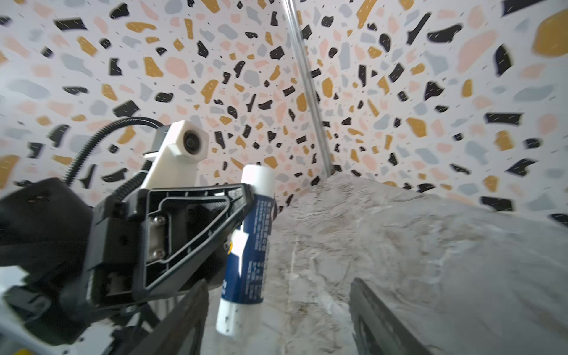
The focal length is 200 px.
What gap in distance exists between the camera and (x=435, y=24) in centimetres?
42.3

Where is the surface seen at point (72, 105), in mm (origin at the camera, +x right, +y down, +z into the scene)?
(-508, -161, 486)

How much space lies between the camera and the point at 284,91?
757mm

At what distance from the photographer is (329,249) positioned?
529 millimetres

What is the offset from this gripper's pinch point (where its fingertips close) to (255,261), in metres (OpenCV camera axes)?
(-0.013, -0.004, 0.021)

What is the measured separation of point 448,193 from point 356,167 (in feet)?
0.981

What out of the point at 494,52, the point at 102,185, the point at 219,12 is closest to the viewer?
the point at 494,52

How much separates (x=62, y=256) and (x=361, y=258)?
0.500 metres

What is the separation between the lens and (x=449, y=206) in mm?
512

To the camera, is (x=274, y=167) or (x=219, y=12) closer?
(x=219, y=12)

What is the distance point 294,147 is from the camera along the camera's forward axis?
2.695ft

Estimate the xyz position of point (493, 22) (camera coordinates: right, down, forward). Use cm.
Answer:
(38.6, -26.0, 36.1)

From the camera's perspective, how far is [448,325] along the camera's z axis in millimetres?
320

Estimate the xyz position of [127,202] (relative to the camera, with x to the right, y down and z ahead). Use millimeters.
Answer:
(-109, 18, 143)

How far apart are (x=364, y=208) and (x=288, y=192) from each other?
32.3cm

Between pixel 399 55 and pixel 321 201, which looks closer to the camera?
pixel 399 55

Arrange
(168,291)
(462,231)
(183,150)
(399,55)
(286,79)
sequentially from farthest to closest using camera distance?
(286,79) > (399,55) > (462,231) > (183,150) > (168,291)

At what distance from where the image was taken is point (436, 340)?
1.015ft

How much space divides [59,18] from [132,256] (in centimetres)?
65.2

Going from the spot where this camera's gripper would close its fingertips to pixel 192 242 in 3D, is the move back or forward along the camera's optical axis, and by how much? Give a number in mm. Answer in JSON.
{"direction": "forward", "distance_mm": 26}

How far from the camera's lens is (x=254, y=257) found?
11.5cm

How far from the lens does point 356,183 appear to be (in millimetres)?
745

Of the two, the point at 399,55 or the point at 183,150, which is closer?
the point at 183,150

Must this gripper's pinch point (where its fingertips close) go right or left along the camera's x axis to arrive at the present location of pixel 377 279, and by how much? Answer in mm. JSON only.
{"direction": "right", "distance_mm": 207}

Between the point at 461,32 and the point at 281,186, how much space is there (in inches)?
24.97

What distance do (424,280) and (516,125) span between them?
33.9cm

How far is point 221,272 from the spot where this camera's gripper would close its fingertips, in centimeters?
7.3
